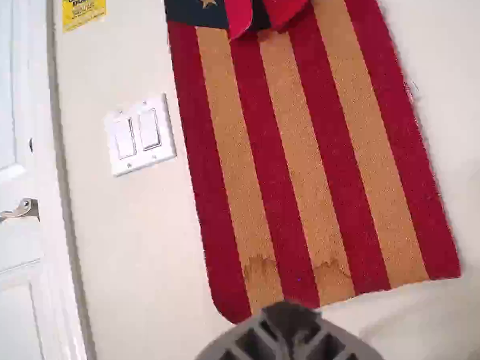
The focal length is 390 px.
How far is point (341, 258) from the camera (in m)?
0.54
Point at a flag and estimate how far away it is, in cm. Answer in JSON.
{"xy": [321, 208], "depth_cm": 55.1}
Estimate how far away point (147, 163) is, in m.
0.61
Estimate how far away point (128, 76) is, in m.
0.65
